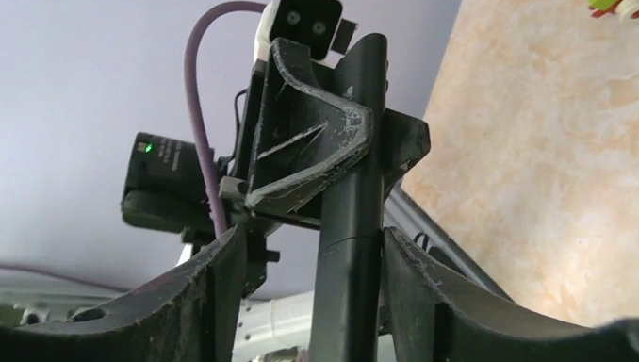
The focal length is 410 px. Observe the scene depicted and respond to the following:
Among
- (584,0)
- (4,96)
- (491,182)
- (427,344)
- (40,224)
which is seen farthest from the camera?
(40,224)

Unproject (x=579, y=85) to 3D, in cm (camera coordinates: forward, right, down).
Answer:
(41.0, 26.6, -9.8)

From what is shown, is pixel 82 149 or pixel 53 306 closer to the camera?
pixel 82 149

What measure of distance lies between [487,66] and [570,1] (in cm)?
13.1

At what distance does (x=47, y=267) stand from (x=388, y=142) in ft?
2.496

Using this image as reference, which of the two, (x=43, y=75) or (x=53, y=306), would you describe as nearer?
(x=43, y=75)

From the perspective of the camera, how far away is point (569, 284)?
392 mm

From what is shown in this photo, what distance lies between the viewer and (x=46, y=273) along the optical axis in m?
0.714

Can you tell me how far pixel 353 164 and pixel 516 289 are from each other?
388mm

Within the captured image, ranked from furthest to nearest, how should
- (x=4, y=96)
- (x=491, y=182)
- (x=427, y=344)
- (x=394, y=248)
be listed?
(x=4, y=96), (x=491, y=182), (x=394, y=248), (x=427, y=344)

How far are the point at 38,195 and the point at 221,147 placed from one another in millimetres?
301

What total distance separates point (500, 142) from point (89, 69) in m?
0.588

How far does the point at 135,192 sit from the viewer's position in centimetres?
26.2

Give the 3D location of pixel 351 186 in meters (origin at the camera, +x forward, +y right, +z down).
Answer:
(0.154, 0.012, 0.002)

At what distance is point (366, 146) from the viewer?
0.139 m

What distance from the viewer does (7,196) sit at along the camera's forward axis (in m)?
0.647

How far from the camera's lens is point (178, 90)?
641 mm

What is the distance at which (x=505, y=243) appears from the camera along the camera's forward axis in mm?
480

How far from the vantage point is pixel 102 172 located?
0.666m

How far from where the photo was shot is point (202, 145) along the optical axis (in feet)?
0.865

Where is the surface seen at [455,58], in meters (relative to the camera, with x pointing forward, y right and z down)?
(0.623, 0.210, -0.188)

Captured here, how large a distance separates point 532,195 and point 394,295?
1.300ft

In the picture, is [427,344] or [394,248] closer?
[427,344]
